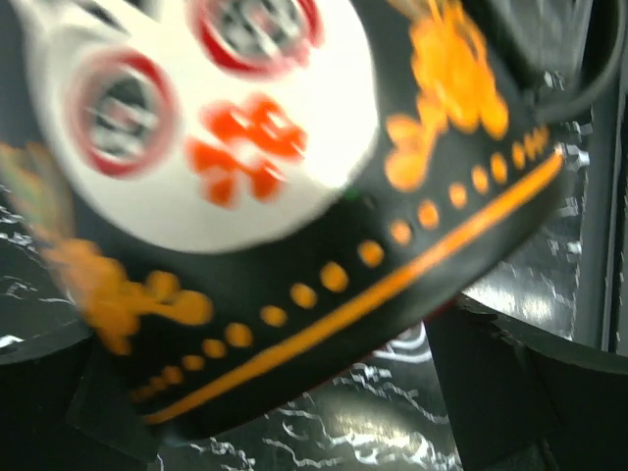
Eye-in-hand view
Comparing the spot at pixel column 600, row 115 and the spot at pixel column 455, row 354, the more distant object is the spot at pixel column 600, row 115.
From where the picture was taken, the spot at pixel column 552, row 264 is about 0.41 m away.
Taking depth into account, the spot at pixel column 552, row 264 and the spot at pixel column 600, row 115 are 0.19 m apart.
Out of the spot at pixel column 47, row 324 and the spot at pixel column 582, row 428, the one further from the camera is the spot at pixel column 47, row 324.
The camera depth at the spot at pixel column 425, row 451 is 0.37 m.
The camera is separated from the spot at pixel column 46, row 321 by 0.42 m.
